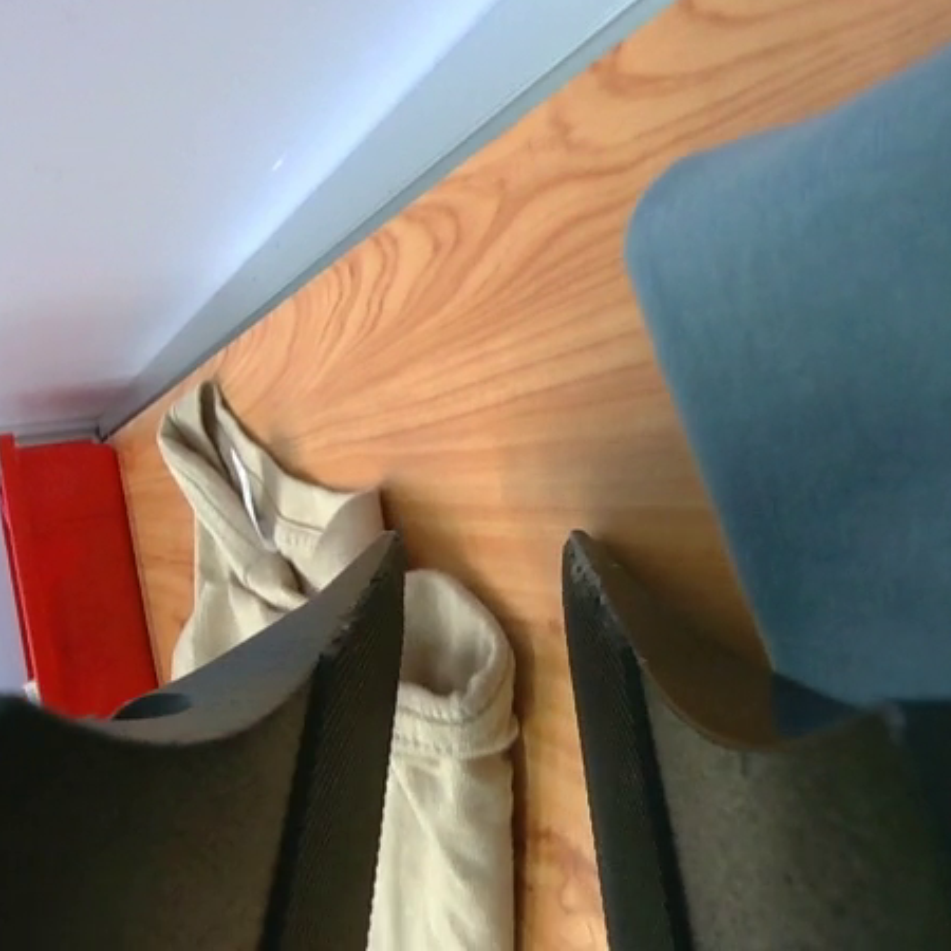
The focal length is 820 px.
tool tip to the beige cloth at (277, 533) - 14.5cm
